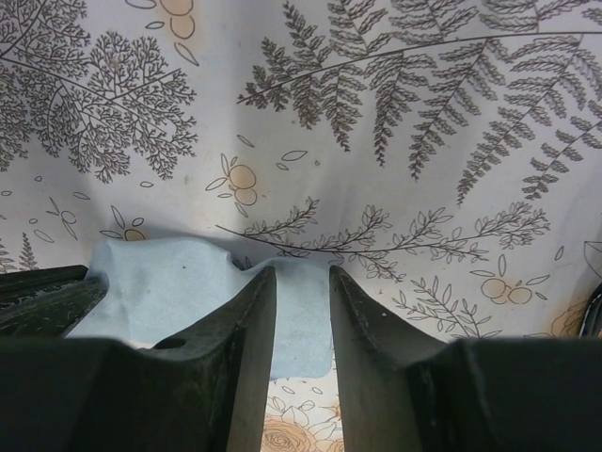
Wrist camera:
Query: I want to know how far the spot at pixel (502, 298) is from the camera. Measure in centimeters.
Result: Its depth is about 14.3 centimeters.
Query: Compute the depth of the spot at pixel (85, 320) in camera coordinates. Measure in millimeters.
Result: I'd estimate 172 millimeters.
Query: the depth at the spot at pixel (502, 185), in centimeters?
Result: It's roughly 12.2 centimeters from the lens.
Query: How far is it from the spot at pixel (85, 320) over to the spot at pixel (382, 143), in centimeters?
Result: I get 15.5 centimeters.
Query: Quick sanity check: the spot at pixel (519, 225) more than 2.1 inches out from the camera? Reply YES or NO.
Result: YES
